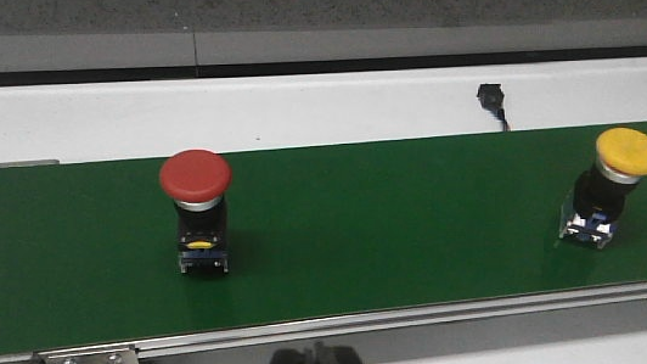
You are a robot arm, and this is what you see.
Question: 8 cm wide hole, the red button near (195, 177) pass or not
Answer: yes

Question: Find the depth of the green conveyor belt. (Unit: centimetres)
Answer: Maybe 37.4 cm.

